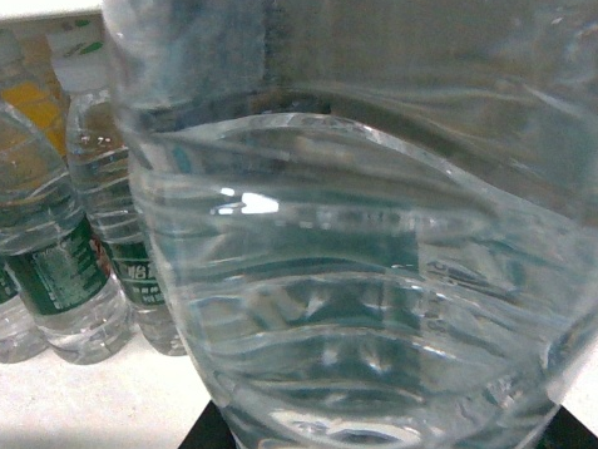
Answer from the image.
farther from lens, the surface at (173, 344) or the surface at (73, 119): The surface at (173, 344).
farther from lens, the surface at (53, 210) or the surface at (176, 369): The surface at (176, 369).
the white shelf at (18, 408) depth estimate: 14.4 in.
